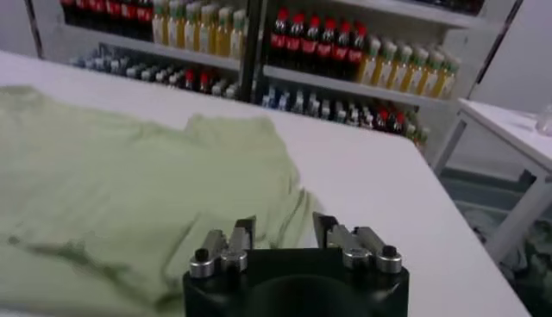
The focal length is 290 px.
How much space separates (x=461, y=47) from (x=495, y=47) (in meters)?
0.218

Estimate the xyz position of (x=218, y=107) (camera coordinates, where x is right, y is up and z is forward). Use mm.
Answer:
(-136, 123, 644)

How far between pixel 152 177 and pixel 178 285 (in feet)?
0.613

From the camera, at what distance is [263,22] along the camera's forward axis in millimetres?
1182

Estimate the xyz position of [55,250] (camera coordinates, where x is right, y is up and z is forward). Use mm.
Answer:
(-227, -90, 287)

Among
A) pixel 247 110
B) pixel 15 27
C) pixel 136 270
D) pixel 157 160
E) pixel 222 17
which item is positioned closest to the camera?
pixel 136 270

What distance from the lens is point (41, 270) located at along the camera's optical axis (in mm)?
272

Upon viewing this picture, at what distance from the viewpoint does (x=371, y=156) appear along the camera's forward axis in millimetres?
578

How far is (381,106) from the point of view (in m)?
1.502

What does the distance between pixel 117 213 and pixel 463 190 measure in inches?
93.36

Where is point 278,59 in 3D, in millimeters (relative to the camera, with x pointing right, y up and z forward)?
(-5, 476, 1320)

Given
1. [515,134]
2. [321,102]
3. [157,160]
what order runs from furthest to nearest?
[321,102], [515,134], [157,160]

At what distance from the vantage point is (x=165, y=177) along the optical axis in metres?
0.412

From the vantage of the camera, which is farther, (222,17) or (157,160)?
(222,17)

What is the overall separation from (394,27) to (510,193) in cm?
167.1

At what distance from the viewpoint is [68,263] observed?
282 millimetres

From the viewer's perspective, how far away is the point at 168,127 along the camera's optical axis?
1.712 feet

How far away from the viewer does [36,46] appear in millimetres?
1284

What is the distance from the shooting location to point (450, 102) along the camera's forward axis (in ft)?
4.310

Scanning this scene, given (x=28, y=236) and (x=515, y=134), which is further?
(x=515, y=134)

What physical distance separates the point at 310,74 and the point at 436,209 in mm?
971

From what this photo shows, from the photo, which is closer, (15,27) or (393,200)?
(393,200)

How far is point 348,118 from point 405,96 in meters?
0.272
